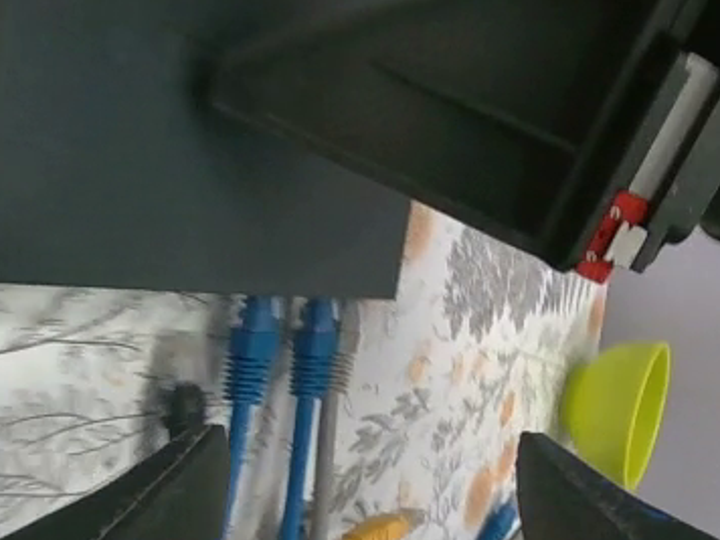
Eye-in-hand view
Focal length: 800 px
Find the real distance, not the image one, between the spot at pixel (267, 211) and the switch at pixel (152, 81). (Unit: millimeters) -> Roughly 48 millimeters.
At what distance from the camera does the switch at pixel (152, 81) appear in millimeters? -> Roughly 167 millimeters.
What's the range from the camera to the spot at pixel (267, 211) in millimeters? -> Roughly 205 millimeters.
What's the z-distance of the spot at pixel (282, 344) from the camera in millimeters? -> Roughly 263 millimeters.
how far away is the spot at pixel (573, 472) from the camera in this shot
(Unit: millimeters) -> Roughly 113 millimeters.
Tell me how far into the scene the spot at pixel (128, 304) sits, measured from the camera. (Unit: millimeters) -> Roughly 204 millimeters.
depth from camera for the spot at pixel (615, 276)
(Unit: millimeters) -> Roughly 671 millimeters.
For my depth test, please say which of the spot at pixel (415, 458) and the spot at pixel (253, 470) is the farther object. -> The spot at pixel (415, 458).
